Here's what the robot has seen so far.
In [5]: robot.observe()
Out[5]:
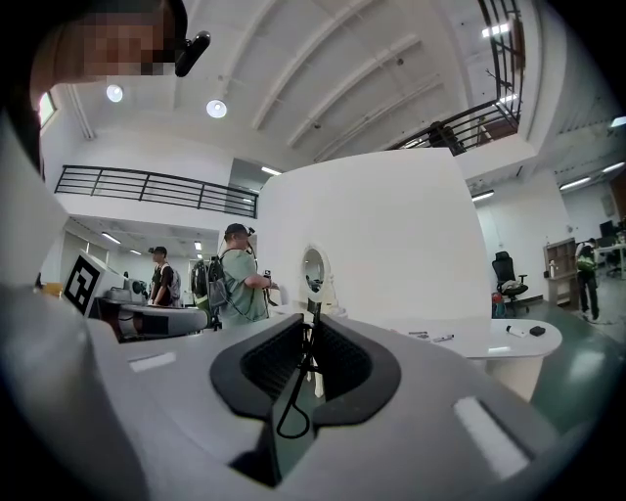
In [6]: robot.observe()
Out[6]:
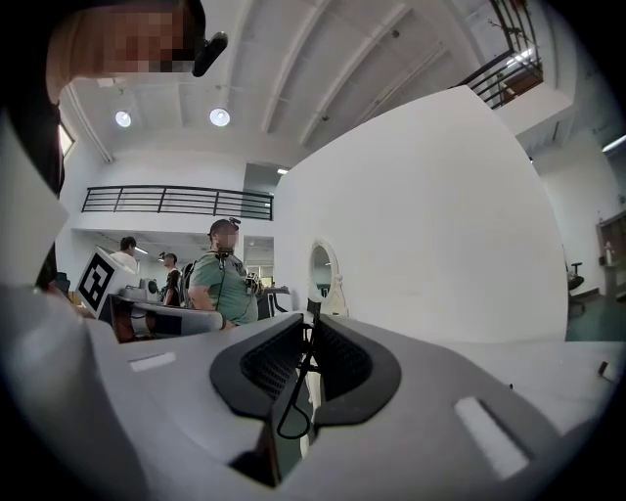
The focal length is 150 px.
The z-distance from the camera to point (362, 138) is 110 cm.
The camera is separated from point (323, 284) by 163 cm.
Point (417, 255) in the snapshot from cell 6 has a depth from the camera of 72 cm.
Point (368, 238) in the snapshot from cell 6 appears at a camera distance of 105 cm.
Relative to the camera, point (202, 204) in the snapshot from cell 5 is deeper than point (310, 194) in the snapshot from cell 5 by 105 cm.
